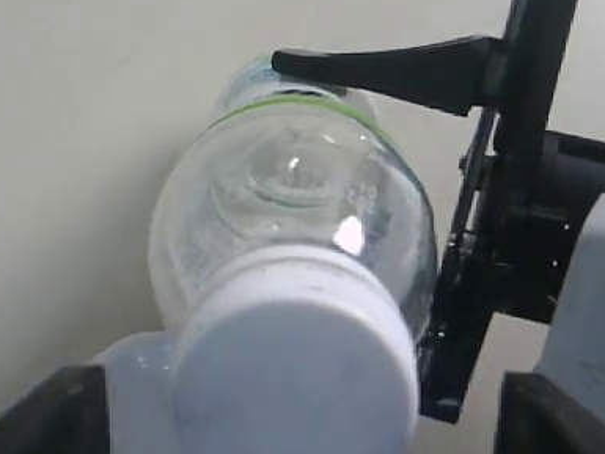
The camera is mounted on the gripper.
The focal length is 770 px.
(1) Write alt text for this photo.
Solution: A clear container with a round white lid sits in front of a pale surface, beside a black mechanical part.
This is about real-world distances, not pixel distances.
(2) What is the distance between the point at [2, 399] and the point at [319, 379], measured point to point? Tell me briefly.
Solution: Somewhere around 237 mm.
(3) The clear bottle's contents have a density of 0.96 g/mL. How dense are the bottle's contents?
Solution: The bottle's contents have a density of 0.96 g/mL.
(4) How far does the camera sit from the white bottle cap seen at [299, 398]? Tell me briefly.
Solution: The depth is 115 mm.
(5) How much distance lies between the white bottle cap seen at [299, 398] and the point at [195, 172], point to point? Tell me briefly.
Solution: Close to 68 mm.
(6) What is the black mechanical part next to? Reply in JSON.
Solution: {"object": "black mechanical part", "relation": "next to", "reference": "clear bottle"}
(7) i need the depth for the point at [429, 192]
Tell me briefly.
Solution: 359 mm or so.
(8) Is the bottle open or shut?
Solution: Shut, with its lid on
